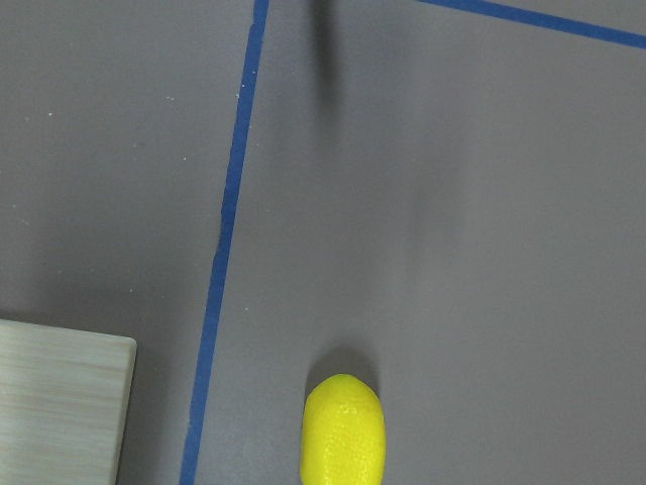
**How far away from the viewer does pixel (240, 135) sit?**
Approximately 318 millimeters.

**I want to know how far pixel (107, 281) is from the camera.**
Pixel (107, 281) sits about 309 millimeters away.

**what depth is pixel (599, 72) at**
Its depth is about 342 millimeters.

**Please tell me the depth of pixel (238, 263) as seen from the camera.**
It's 316 millimeters away.

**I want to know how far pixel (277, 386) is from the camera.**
Depth: 317 millimeters.

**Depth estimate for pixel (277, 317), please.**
It's 318 millimeters away.

